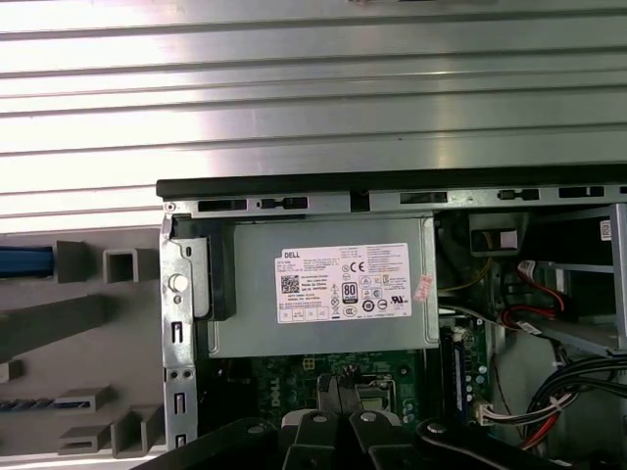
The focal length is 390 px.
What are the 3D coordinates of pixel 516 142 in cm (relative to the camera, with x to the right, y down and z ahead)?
(20.5, -9.7, 38.7)

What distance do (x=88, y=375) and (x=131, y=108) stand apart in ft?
0.858

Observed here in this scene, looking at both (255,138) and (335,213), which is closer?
(335,213)

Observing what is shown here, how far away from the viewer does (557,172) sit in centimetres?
21.6

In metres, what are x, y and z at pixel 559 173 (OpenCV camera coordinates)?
(0.139, -0.037, 0.216)

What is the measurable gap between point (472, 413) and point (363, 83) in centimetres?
32.7

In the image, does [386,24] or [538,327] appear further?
[386,24]

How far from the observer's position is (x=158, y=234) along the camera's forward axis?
37.2 cm

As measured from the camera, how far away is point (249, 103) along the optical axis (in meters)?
0.382

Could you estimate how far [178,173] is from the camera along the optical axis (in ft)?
1.242

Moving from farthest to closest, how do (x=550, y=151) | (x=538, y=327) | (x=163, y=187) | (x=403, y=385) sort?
(x=550, y=151) > (x=403, y=385) > (x=538, y=327) > (x=163, y=187)

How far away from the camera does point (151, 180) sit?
0.378 m

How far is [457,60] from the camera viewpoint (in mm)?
389

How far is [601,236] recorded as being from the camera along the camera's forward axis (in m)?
0.240

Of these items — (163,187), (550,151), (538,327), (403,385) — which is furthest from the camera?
(550,151)

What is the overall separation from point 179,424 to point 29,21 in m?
0.415

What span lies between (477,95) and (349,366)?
296 millimetres

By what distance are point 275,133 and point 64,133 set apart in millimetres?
208

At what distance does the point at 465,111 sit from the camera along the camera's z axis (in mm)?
387

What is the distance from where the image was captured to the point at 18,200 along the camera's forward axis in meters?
0.374

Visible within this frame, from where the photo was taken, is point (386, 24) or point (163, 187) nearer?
point (163, 187)

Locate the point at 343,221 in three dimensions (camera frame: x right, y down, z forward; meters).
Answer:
(0.017, -0.010, 0.222)
